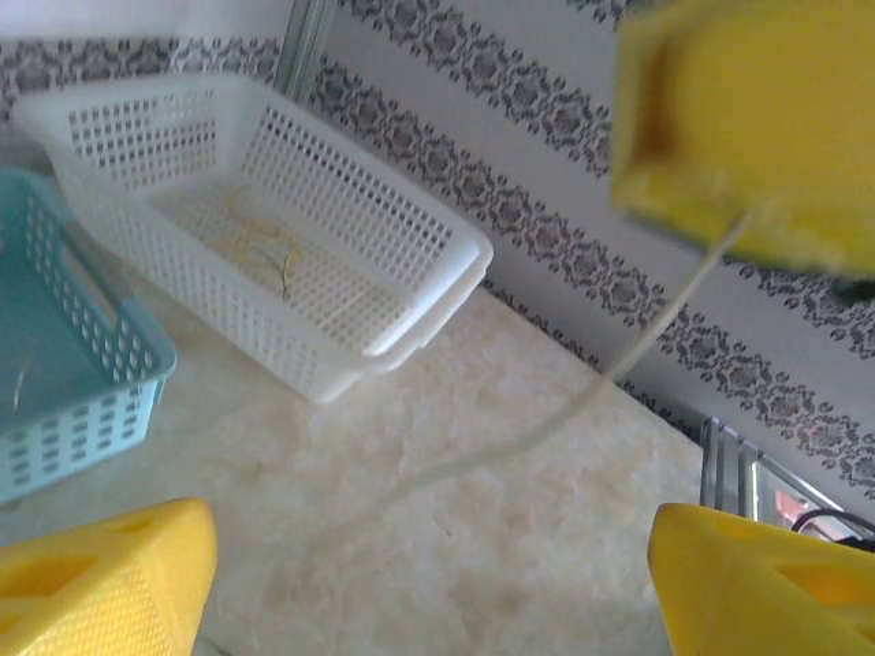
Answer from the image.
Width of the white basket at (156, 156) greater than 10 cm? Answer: Yes
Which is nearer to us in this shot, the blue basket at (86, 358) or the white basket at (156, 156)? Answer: The blue basket
